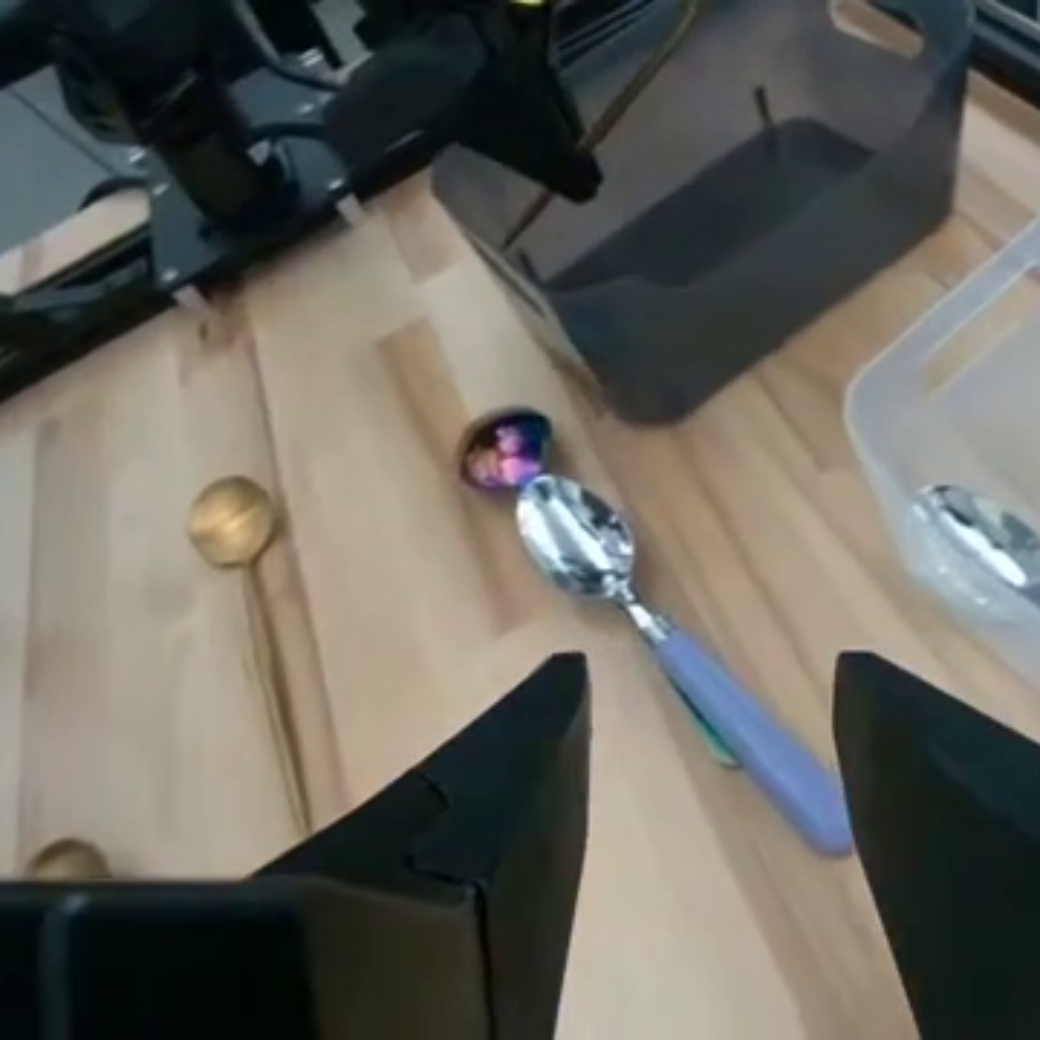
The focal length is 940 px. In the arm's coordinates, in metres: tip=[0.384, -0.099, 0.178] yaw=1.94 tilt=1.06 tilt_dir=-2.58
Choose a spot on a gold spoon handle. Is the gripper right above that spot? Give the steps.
Gold spoon handle: at (281, 717)
Where the gripper would land: (892, 1004)
Gap right in the picture ≈ -0.214 m
Gap up in the picture ≈ 0.110 m
Picture right, in the arm's axes = (cos(yaw), sin(yaw)) = (cos(1.94), sin(1.94)) = (-0.361, 0.933)
Picture up, in the arm's axes = (-sin(yaw), cos(yaw)) = (-0.933, -0.361)
Move = gap right × picture right + gap up × picture up = -0.214 × (-0.361, 0.933) + 0.110 × (-0.933, -0.361) = (-0.025, -0.239) m
Target = tip + move = (0.384, -0.099) + (-0.025, -0.239) = (0.359, -0.338) m
Distance to move = √((-0.025)² + (-0.239)²) = 0.240 m
Lined up (within 0.02 m)? 0.240 ≥ 0.02, so no
